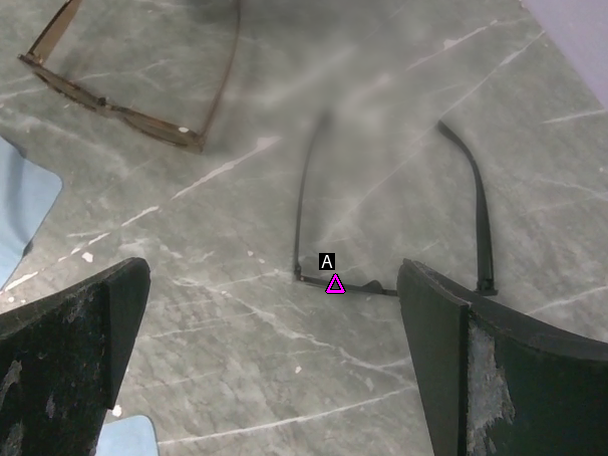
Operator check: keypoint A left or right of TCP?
Right
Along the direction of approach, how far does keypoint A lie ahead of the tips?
9.5 cm
